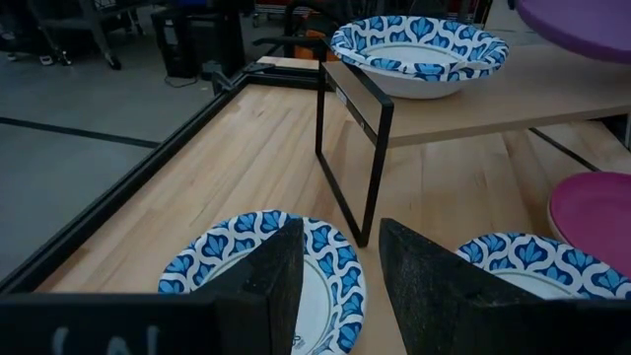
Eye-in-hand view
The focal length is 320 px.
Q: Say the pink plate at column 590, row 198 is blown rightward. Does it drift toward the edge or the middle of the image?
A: the edge
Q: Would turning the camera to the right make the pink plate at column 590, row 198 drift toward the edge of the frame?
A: no
